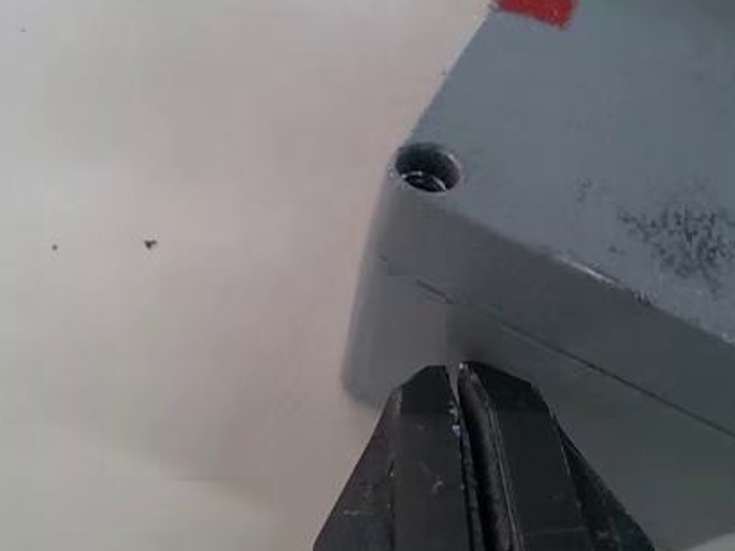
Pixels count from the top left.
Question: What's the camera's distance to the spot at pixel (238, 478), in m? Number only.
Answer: 0.116

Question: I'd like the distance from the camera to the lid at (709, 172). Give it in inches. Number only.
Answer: 3.4

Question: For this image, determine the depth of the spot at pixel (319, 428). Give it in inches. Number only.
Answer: 4.8

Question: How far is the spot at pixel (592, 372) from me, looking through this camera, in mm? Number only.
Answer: 86

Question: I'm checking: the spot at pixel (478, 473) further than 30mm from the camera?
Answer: Yes.

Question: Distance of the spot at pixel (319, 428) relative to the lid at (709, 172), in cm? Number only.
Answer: 7.3

